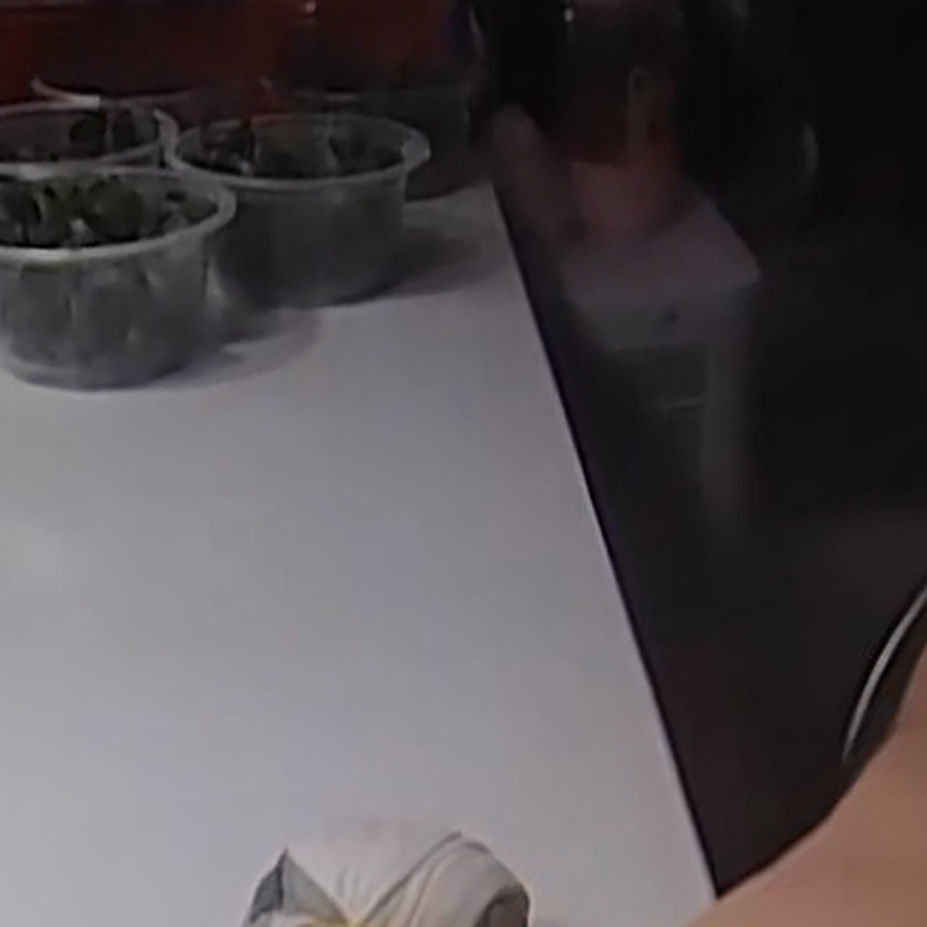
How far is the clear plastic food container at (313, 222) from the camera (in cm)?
71.0
